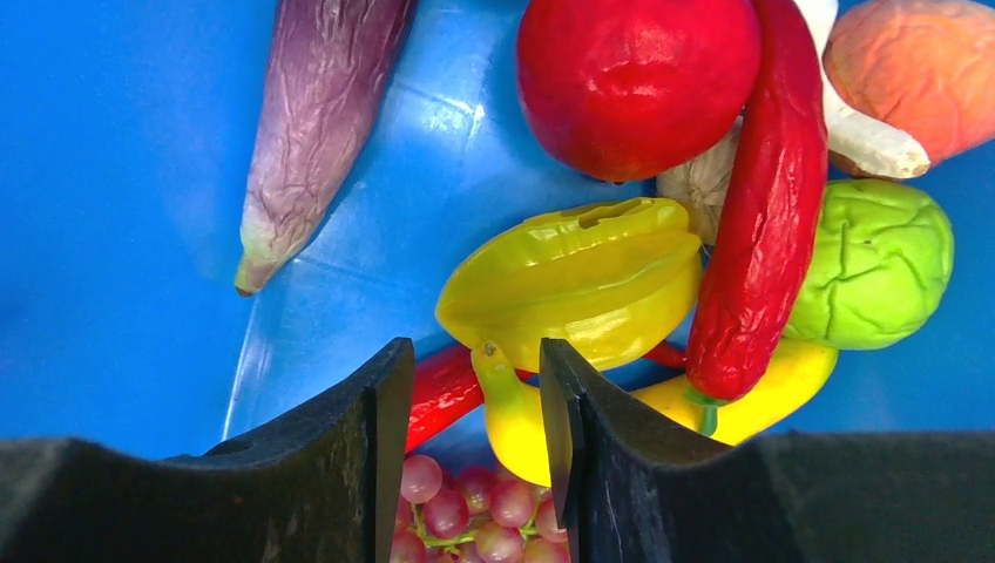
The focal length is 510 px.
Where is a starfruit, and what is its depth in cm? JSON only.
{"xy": [586, 278], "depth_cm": 17.4}
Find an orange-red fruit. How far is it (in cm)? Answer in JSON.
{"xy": [637, 67], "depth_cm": 13.5}
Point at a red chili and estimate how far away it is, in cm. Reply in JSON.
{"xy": [762, 257], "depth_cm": 16.3}
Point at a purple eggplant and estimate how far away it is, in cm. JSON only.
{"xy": [340, 38], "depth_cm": 14.9}
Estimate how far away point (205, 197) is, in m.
0.179
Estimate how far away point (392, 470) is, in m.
0.115
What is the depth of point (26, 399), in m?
0.192
